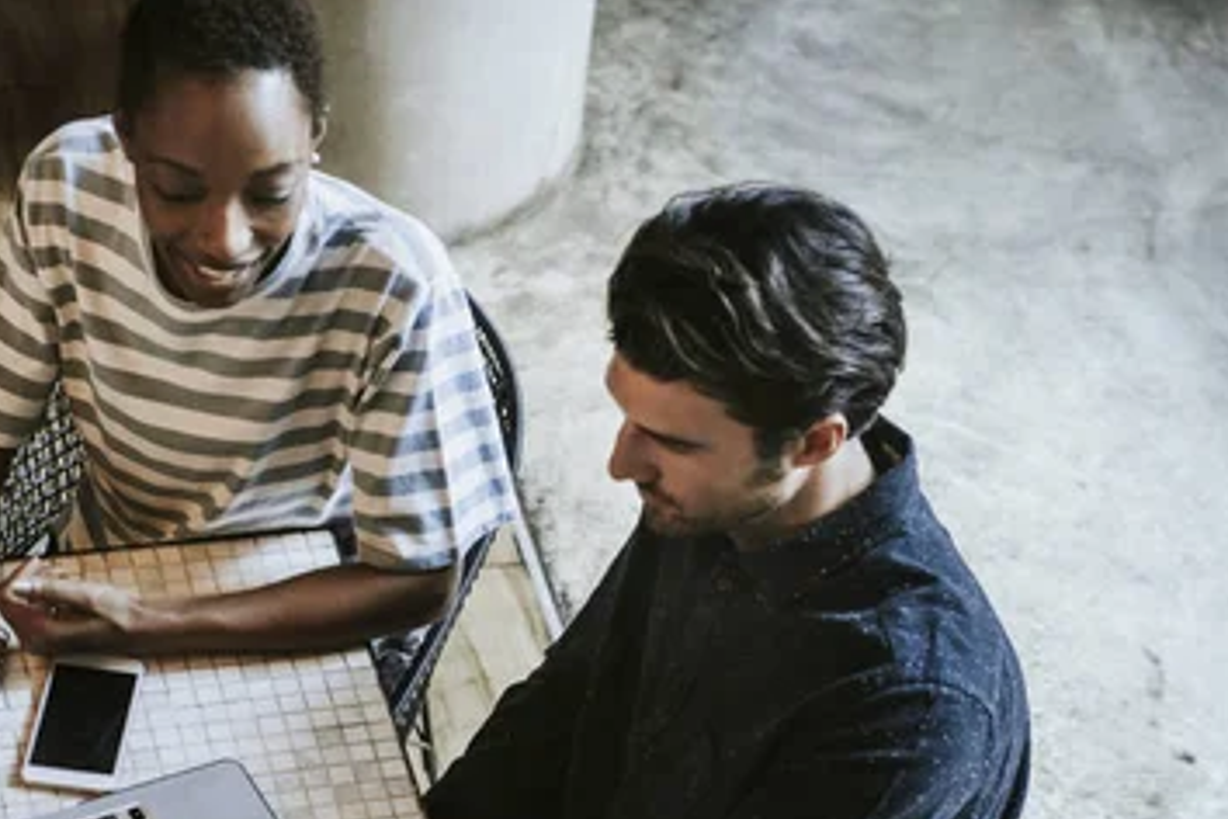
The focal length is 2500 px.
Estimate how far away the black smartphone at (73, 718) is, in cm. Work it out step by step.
Edge pixels: (94, 660), (66, 790)
Physical span across the view ≈ 11.0 cm
Span in the image = √((94 − 66)² + (790 − 660)²) = 133 px
Distance from the camera = focal length × physical span / span in the image = 2500 × 11.0 / 133 = 206.8 cm
